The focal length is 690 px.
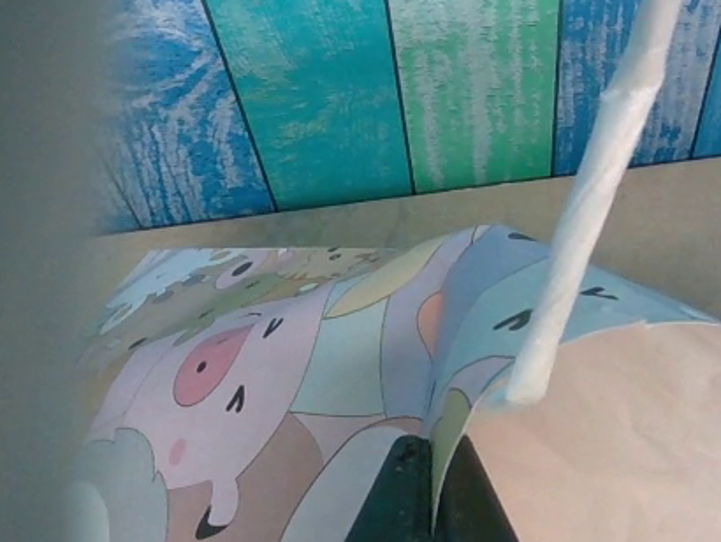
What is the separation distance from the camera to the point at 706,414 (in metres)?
0.145

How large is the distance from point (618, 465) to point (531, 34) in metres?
0.291

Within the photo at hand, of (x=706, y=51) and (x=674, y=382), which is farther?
(x=706, y=51)

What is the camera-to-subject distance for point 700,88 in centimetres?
40.2

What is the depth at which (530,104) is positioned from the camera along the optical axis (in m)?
0.412

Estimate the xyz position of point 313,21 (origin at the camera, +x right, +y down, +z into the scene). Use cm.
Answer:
(-2.5, -13.6, 37.1)

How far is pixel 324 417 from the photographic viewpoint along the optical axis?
0.163 meters

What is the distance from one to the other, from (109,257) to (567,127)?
0.305m

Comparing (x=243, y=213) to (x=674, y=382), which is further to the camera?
(x=243, y=213)

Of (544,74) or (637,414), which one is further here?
(544,74)

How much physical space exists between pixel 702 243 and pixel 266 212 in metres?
0.281

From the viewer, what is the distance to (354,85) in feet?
1.319

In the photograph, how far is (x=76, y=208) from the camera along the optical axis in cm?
45.3

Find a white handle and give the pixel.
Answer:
(618, 109)

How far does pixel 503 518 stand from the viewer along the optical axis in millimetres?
70

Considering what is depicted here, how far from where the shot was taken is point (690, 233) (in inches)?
15.34

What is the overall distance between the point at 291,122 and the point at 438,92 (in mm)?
92

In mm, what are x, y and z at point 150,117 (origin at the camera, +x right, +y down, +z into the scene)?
(-125, -92, 419)
